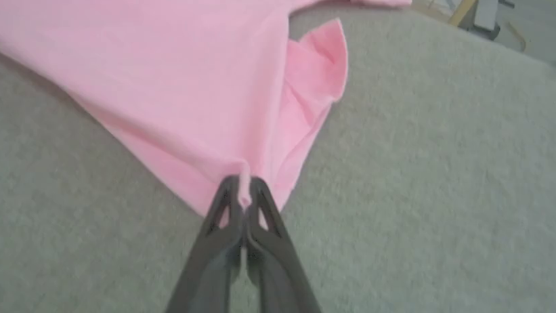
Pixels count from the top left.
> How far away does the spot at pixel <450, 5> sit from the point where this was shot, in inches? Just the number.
26.9
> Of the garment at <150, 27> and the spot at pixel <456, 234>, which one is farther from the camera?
garment at <150, 27>
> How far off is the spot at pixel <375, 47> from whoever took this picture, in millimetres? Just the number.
218
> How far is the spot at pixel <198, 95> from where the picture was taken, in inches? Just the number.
6.4
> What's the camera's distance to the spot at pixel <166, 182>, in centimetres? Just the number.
14.8
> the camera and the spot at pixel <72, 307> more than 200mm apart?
No
